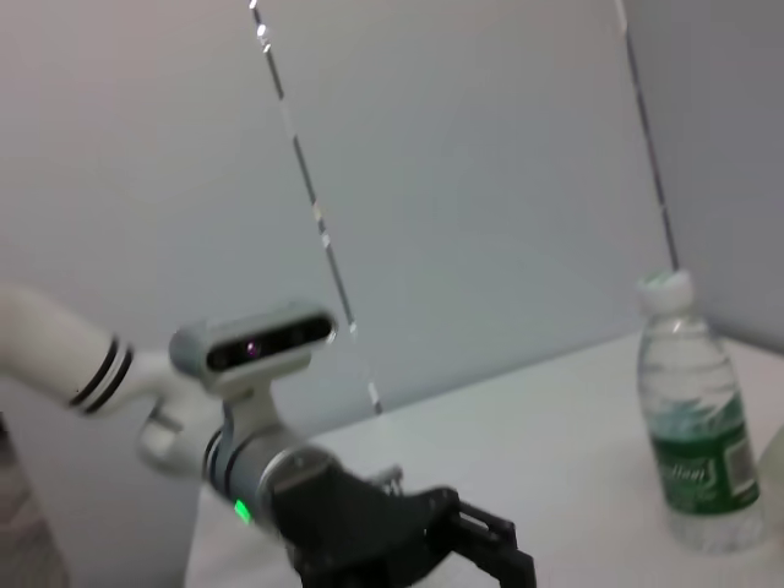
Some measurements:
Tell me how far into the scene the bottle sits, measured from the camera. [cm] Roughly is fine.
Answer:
45 cm
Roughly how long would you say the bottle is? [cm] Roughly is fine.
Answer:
18 cm
